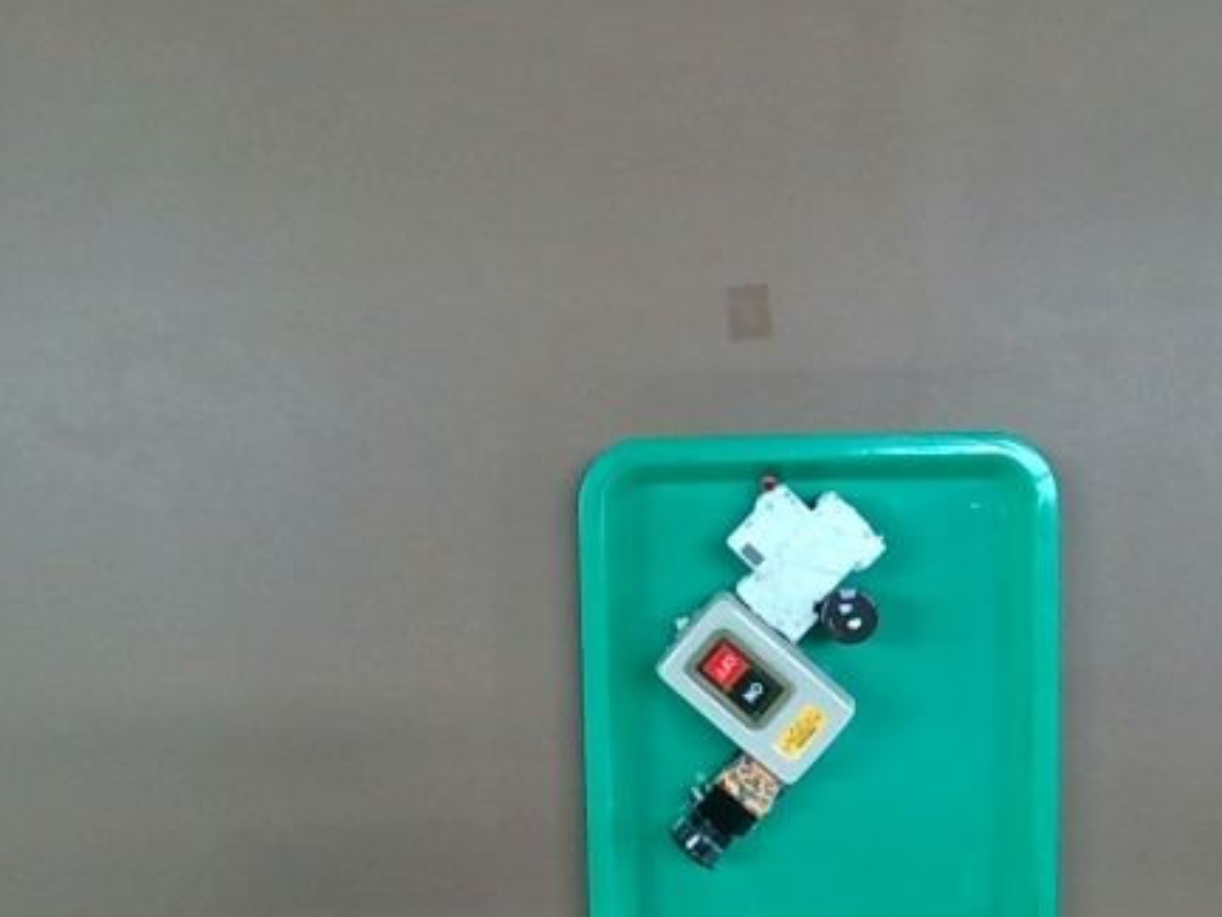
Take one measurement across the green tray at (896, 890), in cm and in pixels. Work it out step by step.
True size ≈ 26.0 cm
Edge pixels: (587, 734), (1055, 723)
Apparent size = sqrt((1055 - 587)^2 + (734 - 723)^2) = 468 px
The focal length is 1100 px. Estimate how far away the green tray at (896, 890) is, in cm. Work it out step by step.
Distance from the camera = focal length * true size / apparent size = 1100 * 26.0 / 468 = 61.1 cm
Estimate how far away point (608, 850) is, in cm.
61.2
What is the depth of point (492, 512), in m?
0.625
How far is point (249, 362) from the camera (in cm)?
62.0
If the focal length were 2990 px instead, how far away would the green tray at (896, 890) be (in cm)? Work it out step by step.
Distance from the camera = focal length * true size / apparent size = 2990 * 26.0 / 468 = 166.1 cm
